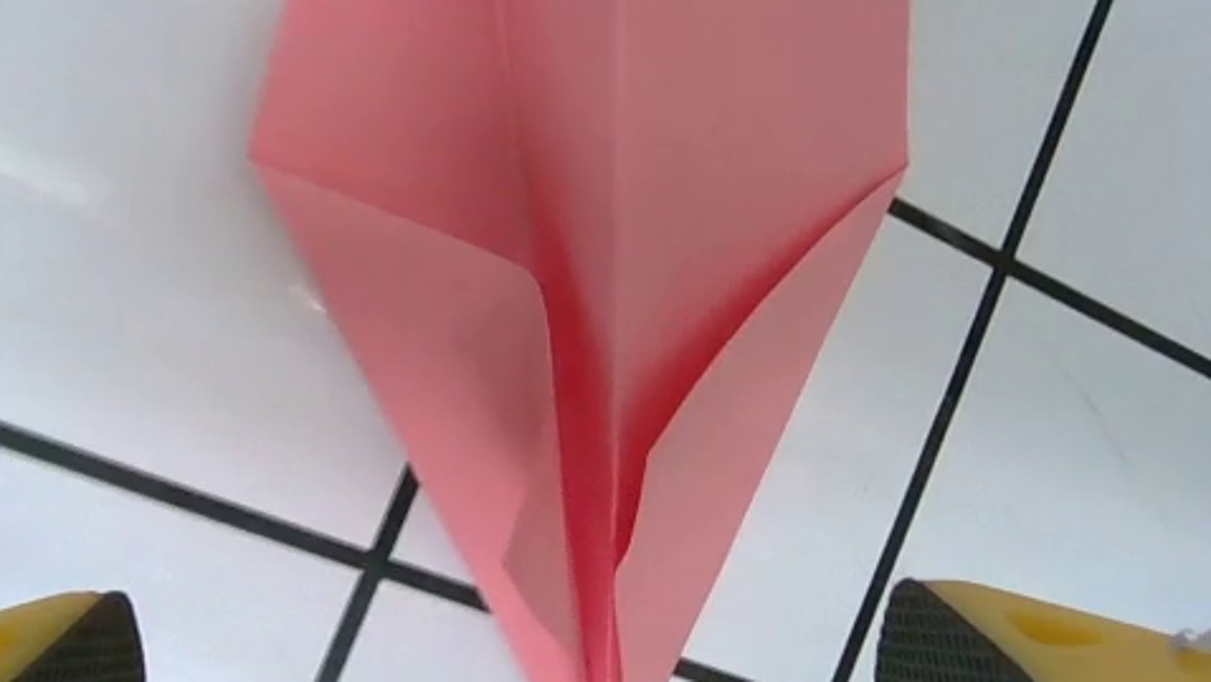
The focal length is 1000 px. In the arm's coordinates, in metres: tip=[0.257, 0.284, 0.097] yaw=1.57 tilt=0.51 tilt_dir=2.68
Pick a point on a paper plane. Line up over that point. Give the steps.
Paper plane: pixel (616, 158)
Where the gripper would land: (391, 462)
Gap right in the image ≈ 0.040 m
Gap up in the image ≈ 0.053 m
Image right, in the arm's axes = (cos(yaw), sin(yaw)) = (cos(1.57), sin(1.57)) = (0.001, 1.000)
Image up, in the arm's axes = (-sin(yaw), cos(yaw)) = (-1.000, 0.001)
Move = gap right × image right + gap up × image up = 0.040 × (0.001, 1.000) + 0.053 × (-1.000, 0.001) = (-0.053, 0.040) m
Target = tip + move = (0.257, 0.284) + (-0.053, 0.040) = (0.204, 0.324) m
Distance to move = √((-0.053)² + 0.040²) = 0.066 m
Already lined up (within 0.02 m)? 0.066 ≥ 0.02, so no
